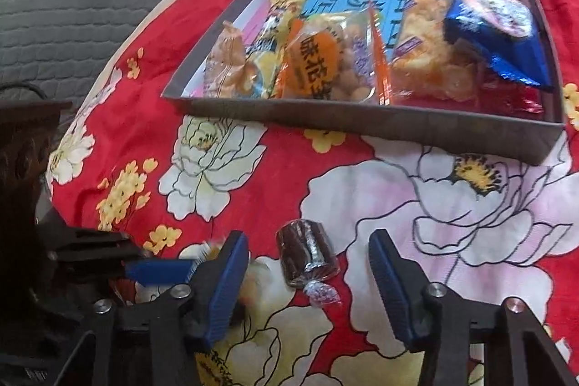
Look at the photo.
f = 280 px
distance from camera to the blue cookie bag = 0.096 metres
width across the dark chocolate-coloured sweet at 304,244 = 0.025 metres
